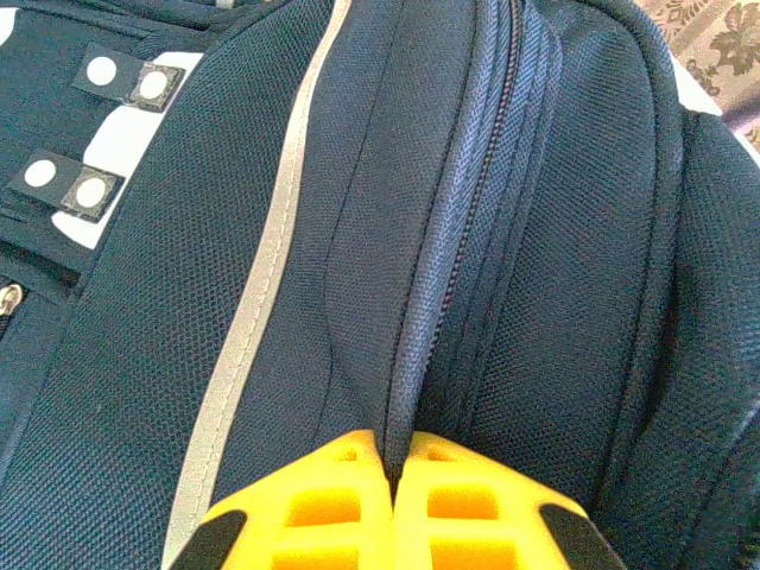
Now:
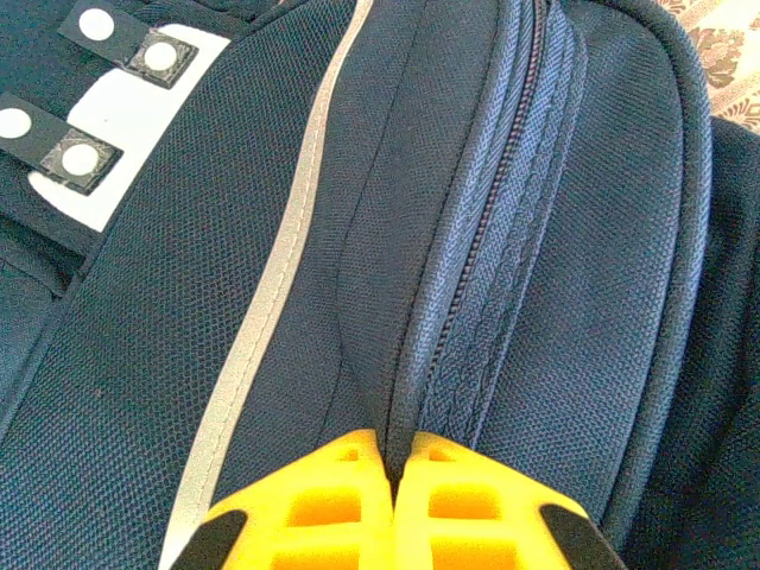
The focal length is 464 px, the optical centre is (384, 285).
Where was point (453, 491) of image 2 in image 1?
on the gripper
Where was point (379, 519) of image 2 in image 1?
on the gripper
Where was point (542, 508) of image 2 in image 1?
on the gripper
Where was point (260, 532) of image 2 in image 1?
on the gripper
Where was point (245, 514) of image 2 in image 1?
on the gripper
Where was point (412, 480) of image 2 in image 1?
on the gripper
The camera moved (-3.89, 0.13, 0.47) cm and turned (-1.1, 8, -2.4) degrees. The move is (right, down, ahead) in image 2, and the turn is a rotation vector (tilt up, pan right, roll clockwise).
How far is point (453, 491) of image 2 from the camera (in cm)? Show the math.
In image 1: it moves with the camera, so can't triangulate
Depth ~ 7.1 cm
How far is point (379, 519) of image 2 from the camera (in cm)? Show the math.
In image 1: it moves with the camera, so can't triangulate
Depth ~ 6.1 cm
